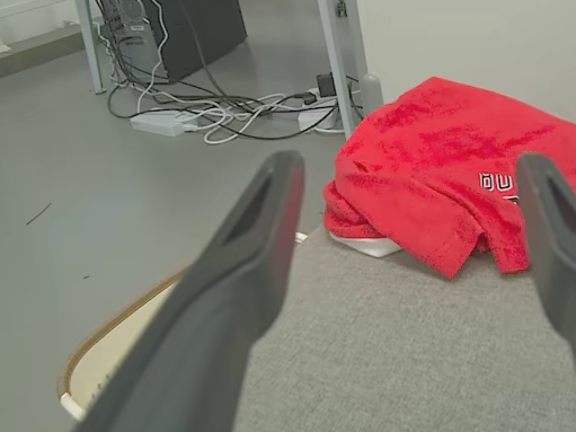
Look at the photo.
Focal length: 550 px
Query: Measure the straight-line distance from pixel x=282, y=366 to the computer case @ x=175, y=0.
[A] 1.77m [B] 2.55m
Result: A
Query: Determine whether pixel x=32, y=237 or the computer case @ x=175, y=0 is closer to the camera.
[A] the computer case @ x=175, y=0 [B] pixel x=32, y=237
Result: B
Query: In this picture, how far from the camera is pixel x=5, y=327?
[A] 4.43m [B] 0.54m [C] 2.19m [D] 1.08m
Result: D
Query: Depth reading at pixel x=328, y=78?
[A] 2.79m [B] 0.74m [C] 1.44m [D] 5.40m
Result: C
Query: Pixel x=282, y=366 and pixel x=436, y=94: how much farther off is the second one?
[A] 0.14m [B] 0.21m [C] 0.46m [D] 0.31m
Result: A
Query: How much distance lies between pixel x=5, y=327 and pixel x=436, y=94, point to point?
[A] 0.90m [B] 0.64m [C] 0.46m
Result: A
